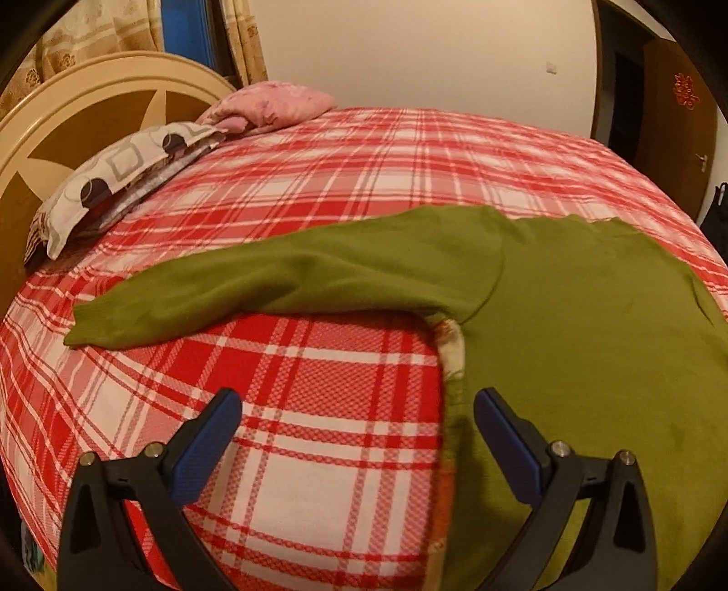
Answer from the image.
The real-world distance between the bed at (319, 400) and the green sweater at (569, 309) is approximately 18.2cm.
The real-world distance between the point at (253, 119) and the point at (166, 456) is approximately 96.1cm.
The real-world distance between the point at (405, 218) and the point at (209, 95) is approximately 129.3cm.
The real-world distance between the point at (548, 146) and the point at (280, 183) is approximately 73.1cm.
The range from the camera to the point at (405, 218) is 24.5cm.
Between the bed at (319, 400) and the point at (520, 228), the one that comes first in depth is the bed at (319, 400).
